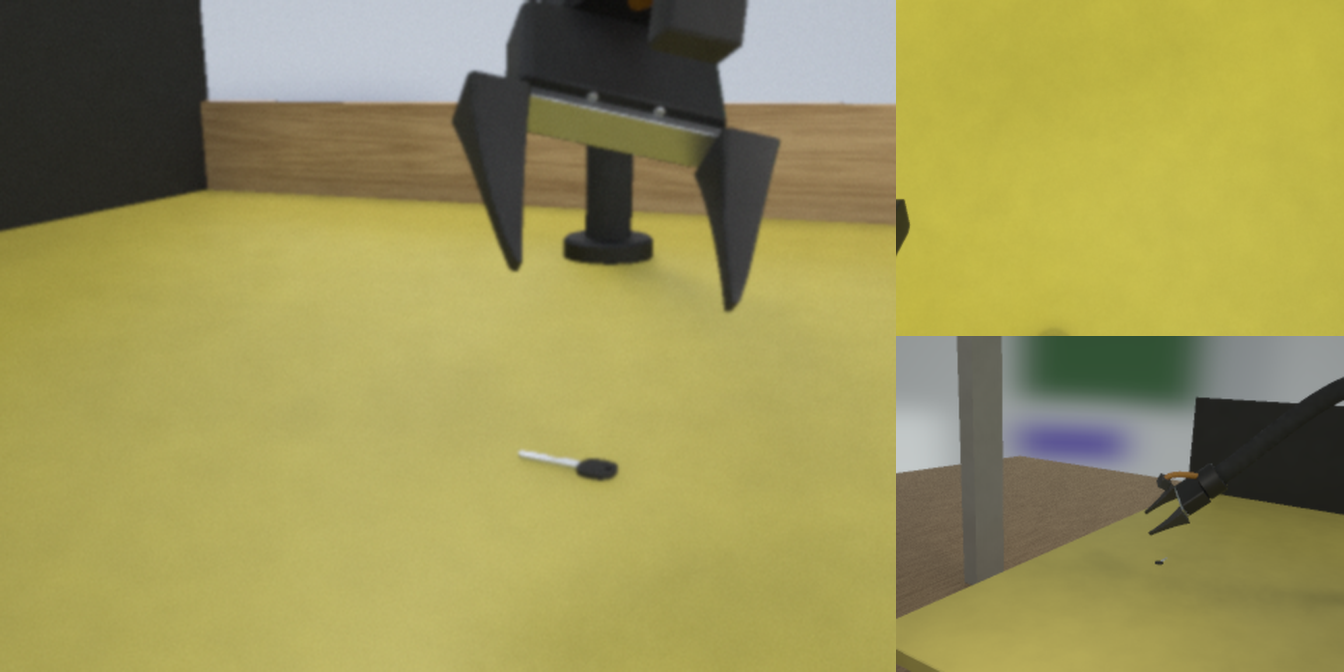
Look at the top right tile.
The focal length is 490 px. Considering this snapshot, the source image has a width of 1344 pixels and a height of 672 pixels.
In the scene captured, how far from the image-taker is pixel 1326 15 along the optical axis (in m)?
0.285

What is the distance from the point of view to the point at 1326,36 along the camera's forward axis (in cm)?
28.0

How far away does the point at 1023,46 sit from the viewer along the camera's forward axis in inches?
8.77

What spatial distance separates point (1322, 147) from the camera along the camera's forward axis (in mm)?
256

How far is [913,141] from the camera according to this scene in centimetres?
19.5

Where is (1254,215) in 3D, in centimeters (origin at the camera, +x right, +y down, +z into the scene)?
(6.2, 2.2, 23.2)

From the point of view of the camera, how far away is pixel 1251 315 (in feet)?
0.714

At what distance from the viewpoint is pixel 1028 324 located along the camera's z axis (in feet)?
0.621

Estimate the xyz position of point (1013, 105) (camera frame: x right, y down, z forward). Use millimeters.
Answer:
(-48, -28, 213)

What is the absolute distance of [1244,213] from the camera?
23.1cm

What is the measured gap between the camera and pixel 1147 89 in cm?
23.6

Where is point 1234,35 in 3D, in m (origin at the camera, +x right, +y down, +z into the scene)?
(0.061, -0.071, 0.261)
